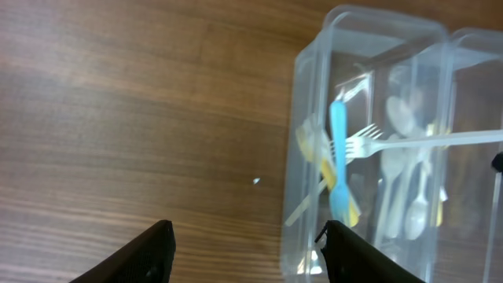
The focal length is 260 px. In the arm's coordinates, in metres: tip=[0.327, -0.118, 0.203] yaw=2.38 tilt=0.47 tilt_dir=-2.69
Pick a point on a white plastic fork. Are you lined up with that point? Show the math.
White plastic fork: at (362, 146)
Going straight down, the gripper lands at: (219, 167)
Offset right in the picture ≈ 0.192 m
Offset up in the picture ≈ 0.024 m
Picture right, in the arm's axes = (cos(yaw), sin(yaw)) = (cos(2.38), sin(2.38)) = (-0.724, 0.690)
Picture up, in the arm's axes = (-sin(yaw), cos(yaw)) = (-0.690, -0.724)
Move = offset right × picture right + offset up × picture up = 0.192 × (-0.724, 0.690) + 0.024 × (-0.690, -0.724) = (-0.156, 0.115) m
New position = tip + move = (0.327, -0.118) + (-0.156, 0.115) = (0.171, -0.003) m
Length of the move = √((-0.156)² + 0.115²) = 0.194 m
Lined up (within 0.02 m)? 0.194 ≥ 0.02, so no
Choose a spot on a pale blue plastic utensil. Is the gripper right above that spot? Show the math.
Pale blue plastic utensil: at (339, 193)
Going straight down, the gripper lands at: (219, 167)
Offset right in the picture ≈ 0.160 m
Offset up in the picture ≈ -0.038 m
Picture right, in the arm's axes = (cos(yaw), sin(yaw)) = (cos(2.38), sin(2.38)) = (-0.724, 0.690)
Picture up, in the arm's axes = (-sin(yaw), cos(yaw)) = (-0.690, -0.724)
Move = offset right × picture right + offset up × picture up = 0.160 × (-0.724, 0.690) + (-0.038) × (-0.690, -0.724) = (-0.090, 0.138) m
New position = tip + move = (0.327, -0.118) + (-0.090, 0.138) = (0.237, 0.020) m
Length of the move = √((-0.090)² + 0.138²) = 0.165 m
Lined up (within 0.02 m)? 0.165 ≥ 0.02, so no
